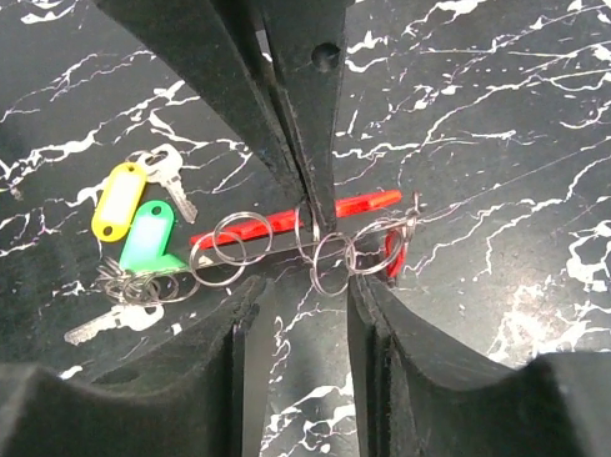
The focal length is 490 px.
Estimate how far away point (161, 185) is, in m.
0.288
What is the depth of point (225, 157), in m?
0.295
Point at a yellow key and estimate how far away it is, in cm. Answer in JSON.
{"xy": [116, 207], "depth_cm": 27.8}
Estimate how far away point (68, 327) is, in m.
0.262
